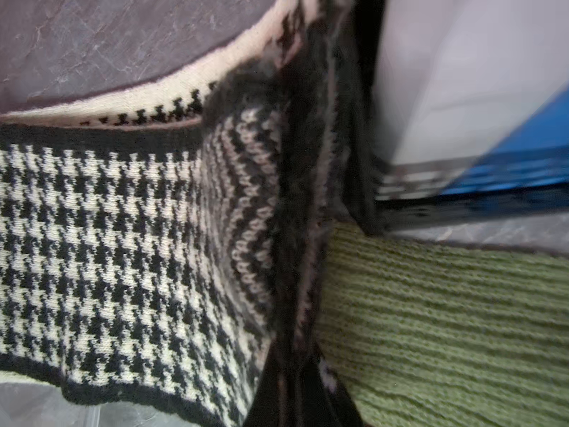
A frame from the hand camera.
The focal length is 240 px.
1. Tell me how far into the scene the spot at (531,16) sits, measured from the camera.
A) 6.2 cm
B) 4.4 cm
B
2. Work out how far the spot at (152,332) is from the camera's viewpoint.
A) 9.2 cm
B) 90.5 cm
C) 19.7 cm
D) 42.3 cm
C
3. the spot at (434,173) or the spot at (442,234) nearer to camera
A) the spot at (442,234)
B) the spot at (434,173)
B
4. I want to know how far the spot at (32,356) is from the camera.
A) 22.3 cm
B) 10.3 cm
A
5. Determine whether the spot at (374,280) is positioned at a distance of less than 30 cm from the camera.
A) Yes
B) No
A
6. how far is the spot at (374,280) from the spot at (531,16) in real life
A) 5.6 cm
B) 22.0 cm
C) 8.8 cm
D) 13.9 cm
D
7. how far is the spot at (442,234) from the spot at (32,356) in real life
A) 35.7 cm
B) 74.5 cm
C) 155.4 cm
A
8. Based on this photo, what's the distance between the spot at (434,173) and the spot at (92,350)?
A) 92.0 cm
B) 28.5 cm
C) 51.2 cm
B
